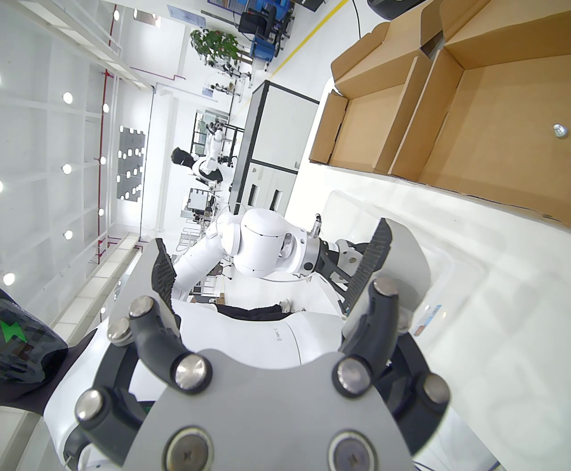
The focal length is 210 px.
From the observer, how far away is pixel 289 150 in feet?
3.597

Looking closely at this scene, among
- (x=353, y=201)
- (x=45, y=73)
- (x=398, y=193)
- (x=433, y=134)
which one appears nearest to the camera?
(x=433, y=134)

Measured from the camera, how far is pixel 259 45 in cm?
384.1

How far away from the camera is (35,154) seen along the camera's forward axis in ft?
11.190

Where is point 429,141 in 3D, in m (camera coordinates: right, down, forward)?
(0.278, -0.155, 0.357)

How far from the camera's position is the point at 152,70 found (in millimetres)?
5160

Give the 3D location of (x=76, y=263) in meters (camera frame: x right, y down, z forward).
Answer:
(-4.586, 0.816, 4.931)

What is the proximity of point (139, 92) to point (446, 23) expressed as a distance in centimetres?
700.8

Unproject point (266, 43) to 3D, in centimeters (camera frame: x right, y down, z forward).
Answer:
(-10.4, -347.8, 385.5)

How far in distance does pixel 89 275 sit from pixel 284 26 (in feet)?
23.306

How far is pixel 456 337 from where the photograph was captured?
28.6cm

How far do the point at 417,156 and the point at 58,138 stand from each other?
5.693 m

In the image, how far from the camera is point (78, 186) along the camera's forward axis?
4625mm

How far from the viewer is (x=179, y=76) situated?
5.271m

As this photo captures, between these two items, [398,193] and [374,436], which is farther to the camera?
[398,193]

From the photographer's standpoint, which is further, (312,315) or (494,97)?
(312,315)

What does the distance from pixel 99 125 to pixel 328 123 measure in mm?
6347

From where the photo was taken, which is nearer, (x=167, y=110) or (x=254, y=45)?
(x=254, y=45)

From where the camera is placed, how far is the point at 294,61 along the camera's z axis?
3.308 meters

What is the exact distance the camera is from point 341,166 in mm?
623

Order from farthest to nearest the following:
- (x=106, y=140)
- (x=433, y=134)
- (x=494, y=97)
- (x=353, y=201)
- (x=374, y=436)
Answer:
(x=106, y=140) → (x=353, y=201) → (x=433, y=134) → (x=494, y=97) → (x=374, y=436)

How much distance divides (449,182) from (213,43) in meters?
5.095

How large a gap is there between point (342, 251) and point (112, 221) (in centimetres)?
723.5
